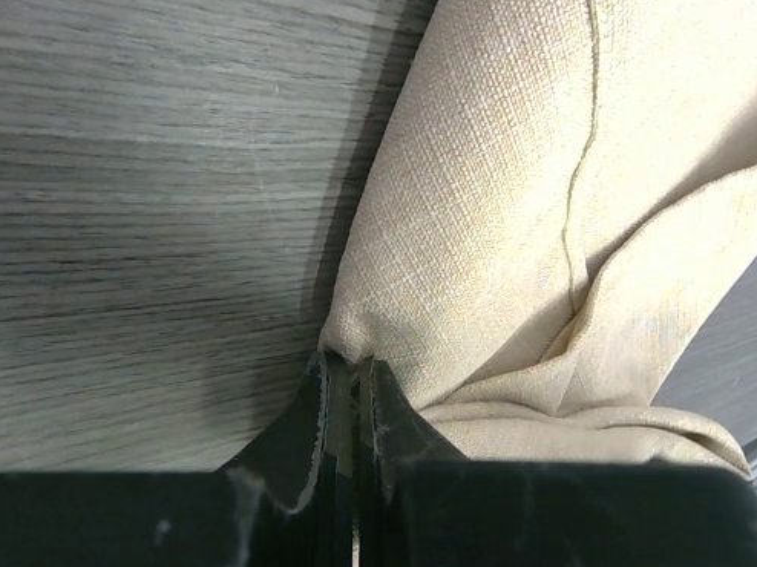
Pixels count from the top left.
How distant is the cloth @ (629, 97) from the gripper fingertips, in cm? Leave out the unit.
11.2

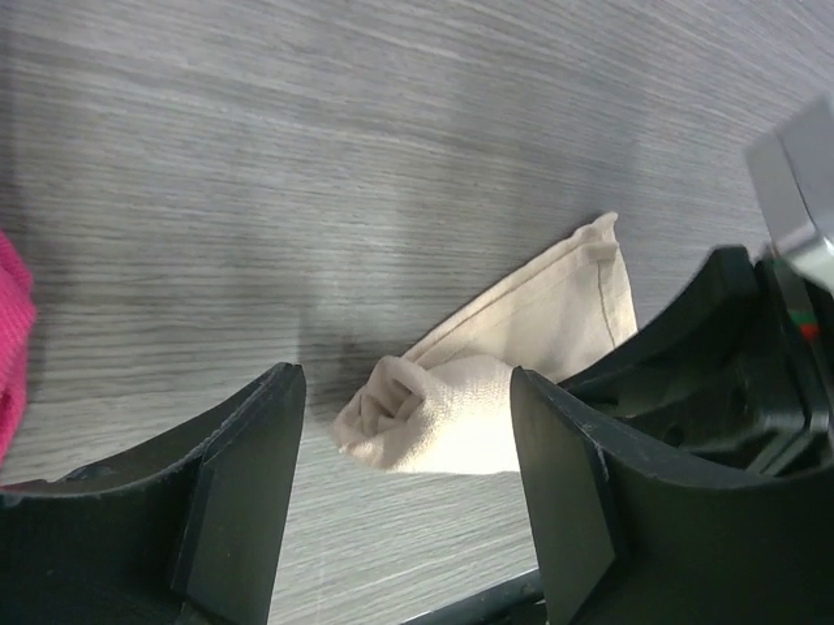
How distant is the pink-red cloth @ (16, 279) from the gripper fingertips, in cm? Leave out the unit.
10.4

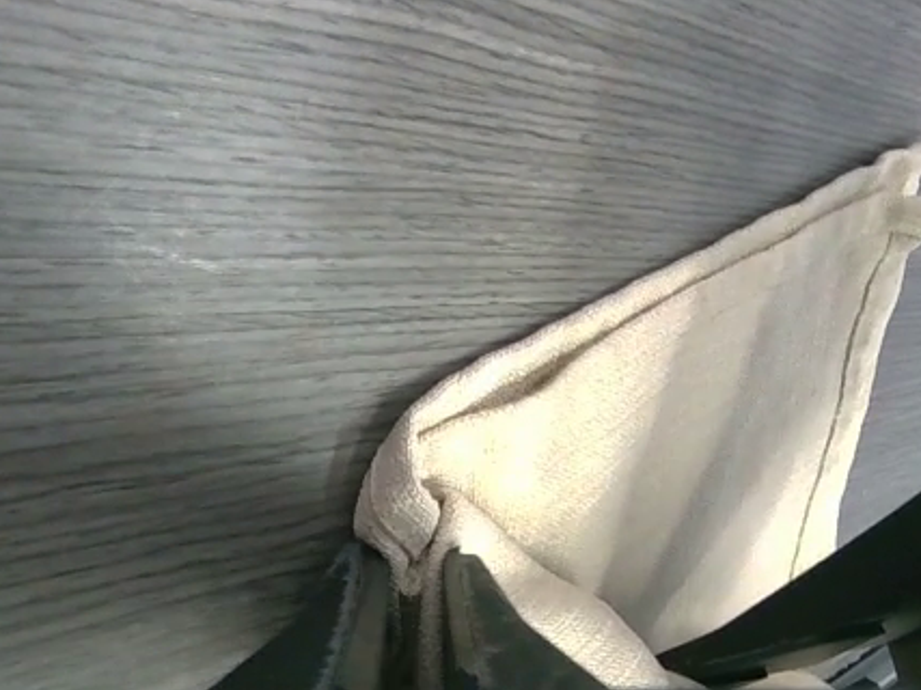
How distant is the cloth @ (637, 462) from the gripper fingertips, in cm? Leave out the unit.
6.9

